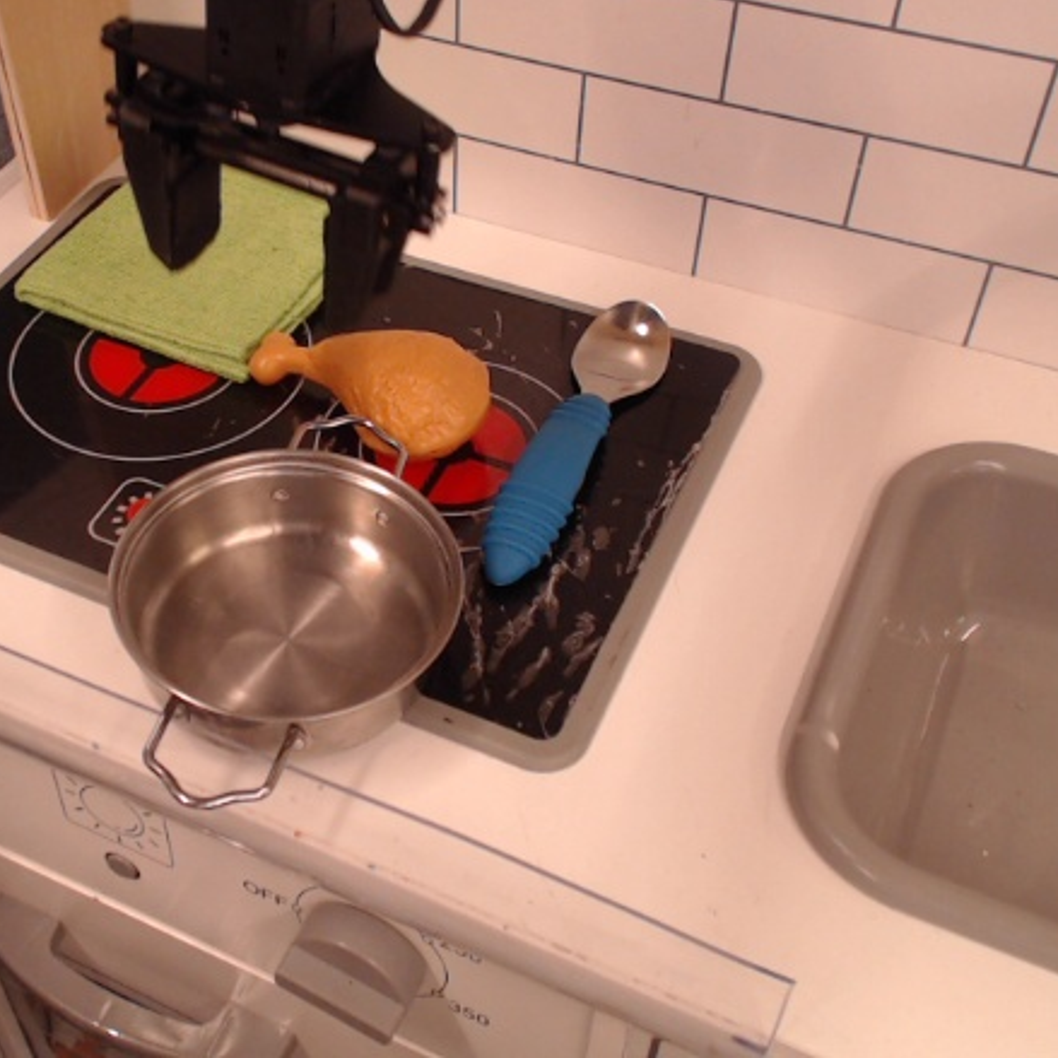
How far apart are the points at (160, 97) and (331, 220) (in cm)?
6.0
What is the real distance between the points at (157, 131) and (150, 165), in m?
0.01
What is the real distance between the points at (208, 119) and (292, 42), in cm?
5.1
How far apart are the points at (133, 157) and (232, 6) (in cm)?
6.1
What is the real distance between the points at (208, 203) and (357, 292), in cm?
6.6
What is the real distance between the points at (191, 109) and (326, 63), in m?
0.05
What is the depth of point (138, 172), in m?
0.41
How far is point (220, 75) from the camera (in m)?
0.38
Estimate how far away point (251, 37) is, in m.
0.36
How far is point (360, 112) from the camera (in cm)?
37.6
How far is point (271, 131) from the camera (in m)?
0.40
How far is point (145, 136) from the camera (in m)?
0.40
